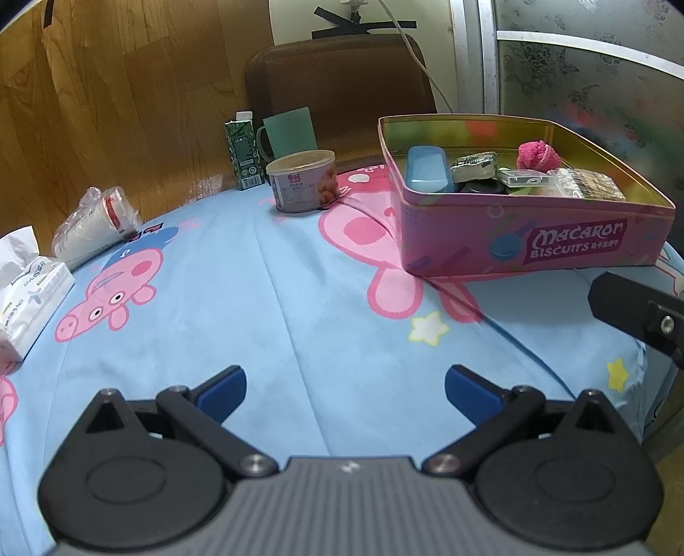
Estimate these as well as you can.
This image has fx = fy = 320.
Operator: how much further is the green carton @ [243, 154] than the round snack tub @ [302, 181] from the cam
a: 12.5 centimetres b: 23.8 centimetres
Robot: a: 12.5 centimetres
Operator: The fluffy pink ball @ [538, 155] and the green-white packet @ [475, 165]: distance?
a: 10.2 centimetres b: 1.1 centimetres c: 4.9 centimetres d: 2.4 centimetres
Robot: a: 10.2 centimetres
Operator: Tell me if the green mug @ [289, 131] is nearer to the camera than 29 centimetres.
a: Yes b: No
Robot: b: No
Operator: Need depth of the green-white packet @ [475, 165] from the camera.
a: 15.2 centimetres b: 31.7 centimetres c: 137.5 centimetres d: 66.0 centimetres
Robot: b: 31.7 centimetres
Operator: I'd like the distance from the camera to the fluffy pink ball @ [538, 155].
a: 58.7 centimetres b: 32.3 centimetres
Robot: b: 32.3 centimetres
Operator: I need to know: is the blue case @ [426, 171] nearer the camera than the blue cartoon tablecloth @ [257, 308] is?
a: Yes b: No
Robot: b: No
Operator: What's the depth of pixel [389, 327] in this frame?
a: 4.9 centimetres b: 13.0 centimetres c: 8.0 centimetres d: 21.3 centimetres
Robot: d: 21.3 centimetres
